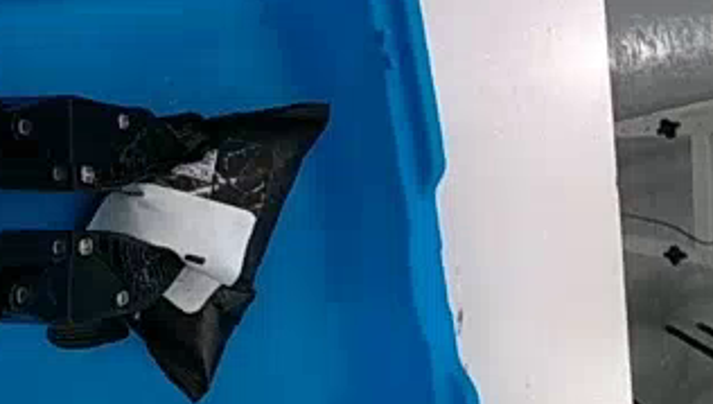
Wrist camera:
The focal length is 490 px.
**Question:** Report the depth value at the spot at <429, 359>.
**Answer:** Around 0.193 metres.

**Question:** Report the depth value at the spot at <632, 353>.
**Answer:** Around 1.581 metres.

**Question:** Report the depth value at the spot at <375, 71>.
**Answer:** Around 0.175 metres.

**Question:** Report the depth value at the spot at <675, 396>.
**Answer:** Around 1.684 metres.

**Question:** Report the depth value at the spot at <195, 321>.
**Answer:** Around 0.185 metres.

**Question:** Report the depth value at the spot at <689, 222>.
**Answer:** Around 1.584 metres.

